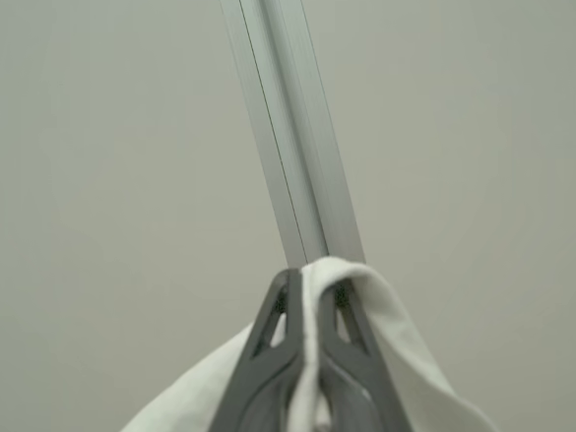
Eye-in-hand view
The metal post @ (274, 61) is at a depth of 43 cm.
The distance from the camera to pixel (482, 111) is 38 cm.
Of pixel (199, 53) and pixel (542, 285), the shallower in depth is pixel (542, 285).
